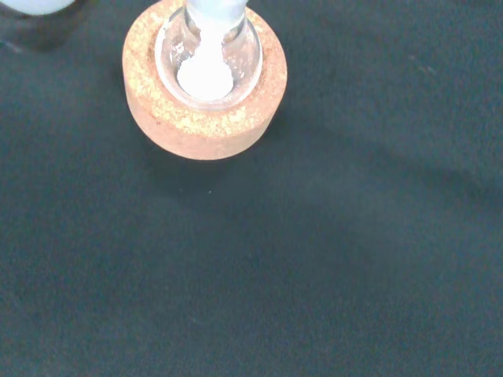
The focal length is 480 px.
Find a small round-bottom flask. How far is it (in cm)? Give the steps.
Location: (208, 49)
Edge pixels: (155, 55), (262, 55)
Size in the image = 262 − 155 = 107 px
Real size ≈ 4.9 cm
Distance from the camera = focal length × real size / size in the image = 480 × 4.9 / 107 = 22.0 cm
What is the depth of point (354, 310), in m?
0.24
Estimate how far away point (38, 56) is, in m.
0.24
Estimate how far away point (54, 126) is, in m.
0.24
